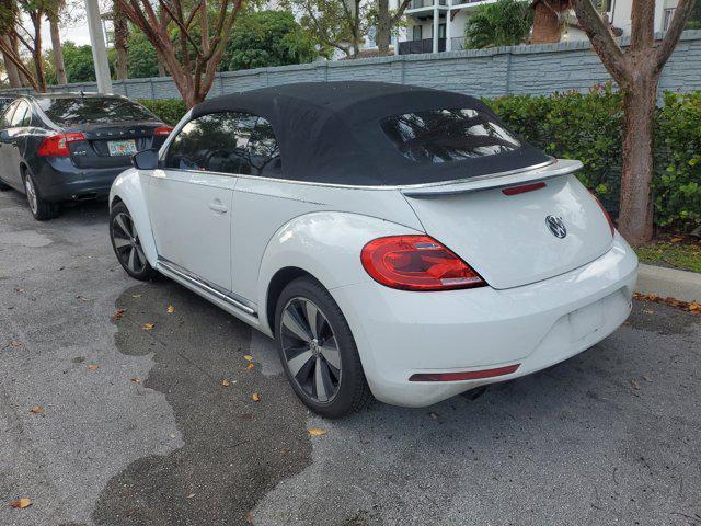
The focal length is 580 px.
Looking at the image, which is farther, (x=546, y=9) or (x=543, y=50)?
(x=546, y=9)

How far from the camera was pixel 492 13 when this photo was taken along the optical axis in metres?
26.8

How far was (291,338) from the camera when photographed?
120 inches

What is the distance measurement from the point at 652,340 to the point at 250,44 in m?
23.8

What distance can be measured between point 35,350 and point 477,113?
3219 mm

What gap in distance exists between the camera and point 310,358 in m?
2.94

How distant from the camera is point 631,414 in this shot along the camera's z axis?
2.93 meters

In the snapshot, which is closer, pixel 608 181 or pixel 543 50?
pixel 608 181

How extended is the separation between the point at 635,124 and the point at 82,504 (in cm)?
490

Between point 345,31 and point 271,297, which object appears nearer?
point 271,297

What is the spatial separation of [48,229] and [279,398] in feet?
17.3

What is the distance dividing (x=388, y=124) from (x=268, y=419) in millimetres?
1652

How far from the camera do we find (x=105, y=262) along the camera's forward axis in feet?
18.8

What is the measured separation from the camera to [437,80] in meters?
9.70

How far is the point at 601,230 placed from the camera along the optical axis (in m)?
2.94

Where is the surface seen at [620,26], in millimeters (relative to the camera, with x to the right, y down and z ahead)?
(12902, -11279, 27609)

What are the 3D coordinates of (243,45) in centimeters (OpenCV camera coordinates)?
(-456, -928, 2467)

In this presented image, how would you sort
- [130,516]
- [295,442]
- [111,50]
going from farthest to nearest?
1. [111,50]
2. [295,442]
3. [130,516]

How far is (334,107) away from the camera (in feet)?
10.1

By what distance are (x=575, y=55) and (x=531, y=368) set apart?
6.55 meters

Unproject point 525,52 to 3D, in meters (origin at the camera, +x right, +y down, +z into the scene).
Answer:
(2.50, -3.02, 8.27)

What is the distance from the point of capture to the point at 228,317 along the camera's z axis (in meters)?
4.29

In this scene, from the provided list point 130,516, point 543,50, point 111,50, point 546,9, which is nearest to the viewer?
point 130,516
